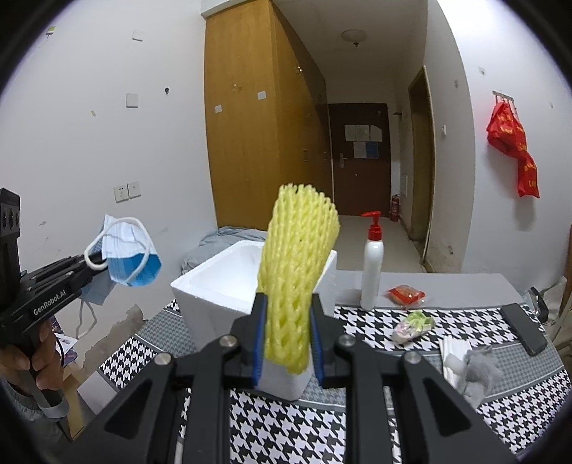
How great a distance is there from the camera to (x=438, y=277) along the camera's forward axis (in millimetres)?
487

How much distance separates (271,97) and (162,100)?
722 mm

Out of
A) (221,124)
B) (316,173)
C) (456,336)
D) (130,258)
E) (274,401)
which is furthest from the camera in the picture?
(316,173)

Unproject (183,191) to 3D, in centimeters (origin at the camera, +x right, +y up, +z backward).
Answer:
(-69.6, 35.0, -133.6)

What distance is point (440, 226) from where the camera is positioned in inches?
61.62

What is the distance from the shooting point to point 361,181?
3.60m

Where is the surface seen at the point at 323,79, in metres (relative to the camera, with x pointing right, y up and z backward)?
(0.628, 2.783, -2.917)

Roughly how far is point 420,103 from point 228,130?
2257 mm

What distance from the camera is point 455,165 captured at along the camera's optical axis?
1163mm

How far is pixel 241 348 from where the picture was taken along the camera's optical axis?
0.251 ft

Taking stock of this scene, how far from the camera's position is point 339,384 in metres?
0.07

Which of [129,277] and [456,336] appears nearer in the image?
[129,277]

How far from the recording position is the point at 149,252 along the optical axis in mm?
121

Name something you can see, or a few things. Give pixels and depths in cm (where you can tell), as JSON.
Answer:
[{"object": "phone", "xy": [523, 328]}, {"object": "houndstooth tablecloth", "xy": [319, 428], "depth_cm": 20.2}, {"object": "grey fluffy wad", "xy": [479, 371]}, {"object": "white pump bottle", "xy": [371, 264], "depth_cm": 38.3}, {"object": "red packet", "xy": [405, 294], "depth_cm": 41.3}, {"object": "yellow foam fruit net", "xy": [298, 264]}]

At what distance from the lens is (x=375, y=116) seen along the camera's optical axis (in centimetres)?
307.2

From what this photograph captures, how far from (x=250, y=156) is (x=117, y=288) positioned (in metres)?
1.20

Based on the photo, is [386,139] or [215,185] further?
[386,139]

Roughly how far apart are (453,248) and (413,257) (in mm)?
931
